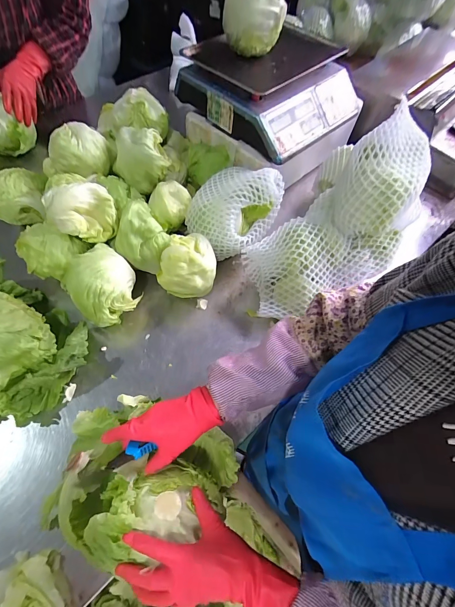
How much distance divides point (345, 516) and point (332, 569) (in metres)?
0.073

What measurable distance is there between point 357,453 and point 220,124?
770 millimetres

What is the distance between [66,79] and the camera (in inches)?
38.07

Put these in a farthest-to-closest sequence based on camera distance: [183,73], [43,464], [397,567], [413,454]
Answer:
1. [183,73]
2. [43,464]
3. [413,454]
4. [397,567]

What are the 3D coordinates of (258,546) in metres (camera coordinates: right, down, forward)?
(0.065, 0.520, 0.585)

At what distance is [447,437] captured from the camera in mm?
193

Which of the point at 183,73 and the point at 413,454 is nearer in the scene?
the point at 413,454

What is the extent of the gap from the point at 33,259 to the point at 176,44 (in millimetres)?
1112

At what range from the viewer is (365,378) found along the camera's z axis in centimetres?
24.2

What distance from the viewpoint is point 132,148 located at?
2.103 feet

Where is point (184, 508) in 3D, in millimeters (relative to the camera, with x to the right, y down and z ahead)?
(-53, 251, 334)

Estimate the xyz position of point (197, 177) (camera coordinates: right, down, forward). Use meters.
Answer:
(-0.076, -0.291, 0.746)

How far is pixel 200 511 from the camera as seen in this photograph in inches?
13.26

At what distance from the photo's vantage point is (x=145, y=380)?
53.3 cm

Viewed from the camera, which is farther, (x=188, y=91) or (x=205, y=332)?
(x=188, y=91)

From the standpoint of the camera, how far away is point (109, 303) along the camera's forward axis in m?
0.526

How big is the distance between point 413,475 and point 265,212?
0.569m

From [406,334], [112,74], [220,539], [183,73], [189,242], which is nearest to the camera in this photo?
[406,334]

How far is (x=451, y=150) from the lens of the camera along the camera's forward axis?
947mm

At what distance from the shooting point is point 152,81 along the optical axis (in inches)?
49.51

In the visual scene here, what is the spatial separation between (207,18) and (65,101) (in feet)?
5.215

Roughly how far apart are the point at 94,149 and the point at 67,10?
0.554 meters

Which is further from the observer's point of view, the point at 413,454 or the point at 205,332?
the point at 205,332
